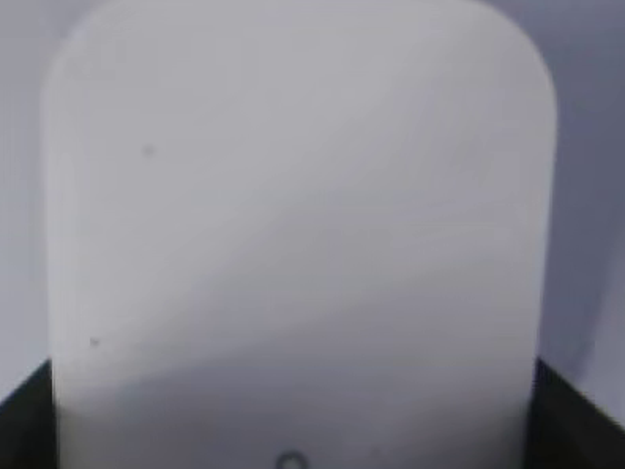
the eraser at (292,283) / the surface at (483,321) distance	0.024 meters.
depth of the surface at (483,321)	0.095 meters.
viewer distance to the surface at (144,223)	0.092 meters.
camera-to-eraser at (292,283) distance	0.093 meters.
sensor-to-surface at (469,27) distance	0.089 meters.
